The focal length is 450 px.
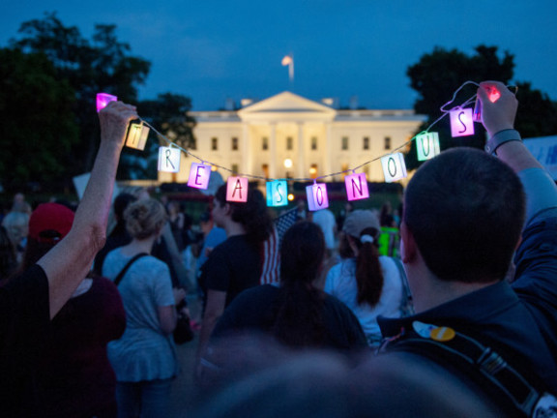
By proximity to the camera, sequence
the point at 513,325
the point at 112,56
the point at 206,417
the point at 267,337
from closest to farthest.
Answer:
the point at 206,417 → the point at 513,325 → the point at 267,337 → the point at 112,56

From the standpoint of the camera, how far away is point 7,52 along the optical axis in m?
29.3

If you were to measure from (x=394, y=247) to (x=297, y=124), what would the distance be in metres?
51.1

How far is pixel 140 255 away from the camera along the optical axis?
10.5 feet

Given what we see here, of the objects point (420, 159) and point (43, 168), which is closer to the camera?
point (420, 159)

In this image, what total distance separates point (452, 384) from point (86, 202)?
4.31ft

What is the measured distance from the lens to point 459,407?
0.74 m

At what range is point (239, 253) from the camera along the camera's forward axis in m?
3.16

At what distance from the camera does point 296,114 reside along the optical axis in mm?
56916

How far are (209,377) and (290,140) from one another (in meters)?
60.6

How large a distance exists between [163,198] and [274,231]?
11.2m

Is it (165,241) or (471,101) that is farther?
(165,241)

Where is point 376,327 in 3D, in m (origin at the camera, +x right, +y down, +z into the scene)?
(0.71, 0.85, 3.21)

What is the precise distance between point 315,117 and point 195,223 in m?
35.7

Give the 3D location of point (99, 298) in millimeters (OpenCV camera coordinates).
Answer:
(-944, 471, 2360)

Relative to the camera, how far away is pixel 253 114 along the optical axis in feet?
187

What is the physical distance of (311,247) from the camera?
2094 millimetres

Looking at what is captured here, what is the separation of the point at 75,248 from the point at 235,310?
0.81m

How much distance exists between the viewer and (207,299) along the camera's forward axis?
3.04m

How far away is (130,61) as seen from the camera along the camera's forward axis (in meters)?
40.4

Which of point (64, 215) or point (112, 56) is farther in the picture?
point (112, 56)

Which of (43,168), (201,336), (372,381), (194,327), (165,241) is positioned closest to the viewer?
(372,381)

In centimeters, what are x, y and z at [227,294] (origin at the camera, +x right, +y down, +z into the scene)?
(-35, 60, 313)
